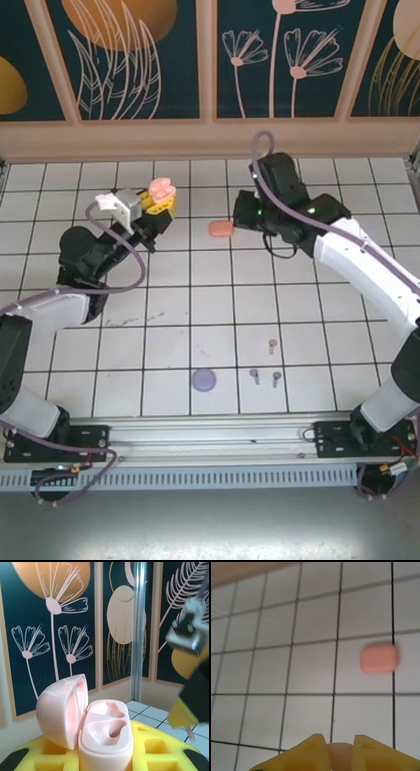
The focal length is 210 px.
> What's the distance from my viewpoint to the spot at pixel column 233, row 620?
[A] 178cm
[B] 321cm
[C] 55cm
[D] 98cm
[C] 55cm
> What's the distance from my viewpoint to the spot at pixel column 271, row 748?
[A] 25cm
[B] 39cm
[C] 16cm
[B] 39cm
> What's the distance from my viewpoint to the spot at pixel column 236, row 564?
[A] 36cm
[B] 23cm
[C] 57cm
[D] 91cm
[C] 57cm
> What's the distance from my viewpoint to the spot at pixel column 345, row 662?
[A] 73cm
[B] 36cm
[B] 36cm
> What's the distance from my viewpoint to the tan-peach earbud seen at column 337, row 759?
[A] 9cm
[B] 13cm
[A] 9cm
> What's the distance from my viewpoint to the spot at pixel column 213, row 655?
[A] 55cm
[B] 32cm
[A] 55cm
